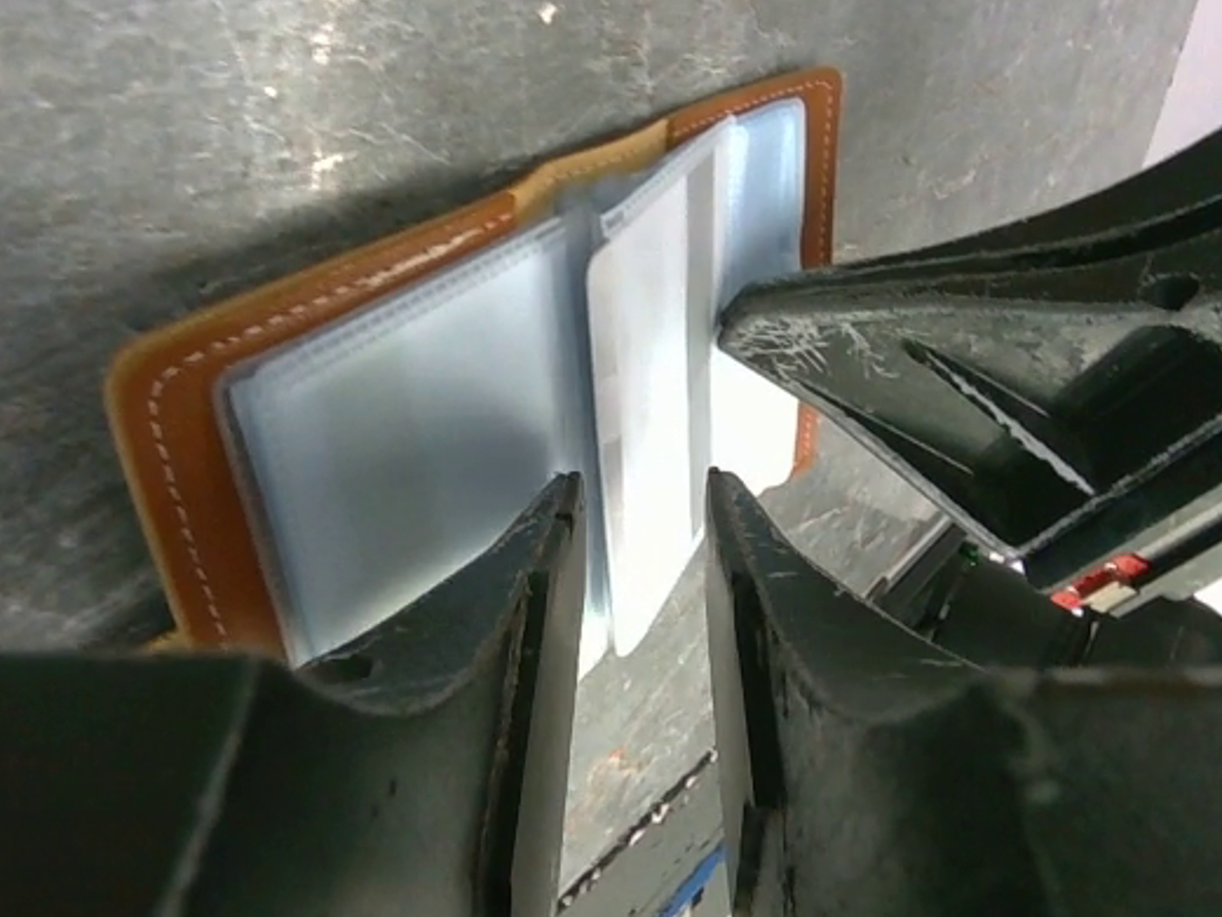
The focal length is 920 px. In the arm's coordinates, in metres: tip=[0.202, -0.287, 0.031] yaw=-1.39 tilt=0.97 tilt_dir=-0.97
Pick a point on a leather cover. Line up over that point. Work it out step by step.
Leather cover: at (163, 413)
Going straight down, the gripper lands at: (567, 467)
Gap right in the picture ≈ -0.060 m
Gap up in the picture ≈ 0.040 m
Picture right, in the arm's axes = (cos(yaw), sin(yaw)) = (cos(-1.39), sin(-1.39)) = (0.180, -0.984)
Picture up, in the arm's axes = (-sin(yaw), cos(yaw)) = (0.984, 0.180)
Move = gap right × picture right + gap up × picture up = -0.060 × (0.180, -0.984) + 0.040 × (0.984, 0.180) = (0.029, 0.066) m
Goal = tip + move = (0.202, -0.287) + (0.029, 0.066) = (0.231, -0.221) m
Distance to move = √(0.029² + 0.066²) = 0.072 m
Lined up before the move (within 0.02 m)? 0.072 ≥ 0.02, so no
